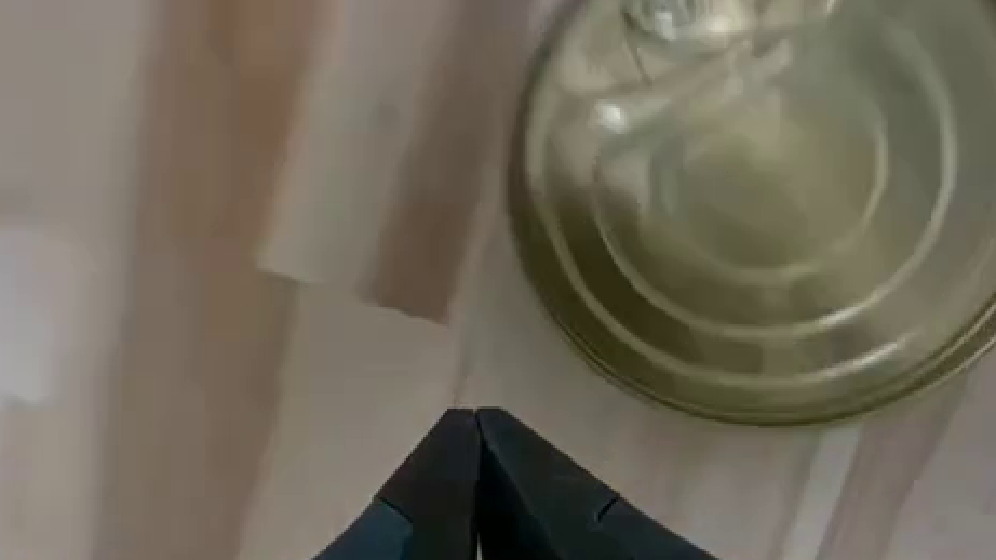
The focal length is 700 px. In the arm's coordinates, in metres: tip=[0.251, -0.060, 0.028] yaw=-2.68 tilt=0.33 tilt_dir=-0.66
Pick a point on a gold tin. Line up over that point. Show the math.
Gold tin: at (793, 163)
Going straight down, the gripper lands at: (494, 400)
Error right in the picture ≈ 0.059 m
Error up in the picture ≈ 0.049 m
Picture right, in the arm's axes = (cos(yaw), sin(yaw)) = (cos(-2.68), sin(-2.68)) = (-0.895, -0.445)
Picture up, in the arm's axes = (-sin(yaw), cos(yaw)) = (0.445, -0.895)
Move = error right × picture right + error up × picture up = 0.059 × (-0.895, -0.445) + 0.049 × (0.445, -0.895) = (-0.031, -0.070) m
Target = tip + move = (0.251, -0.060) + (-0.031, -0.070) = (0.220, -0.130) m
Length of the move = √((-0.031)² + (-0.070)²) = 0.077 m
Lined up before the move (within 0.02 m)? 0.077 ≥ 0.02, so no
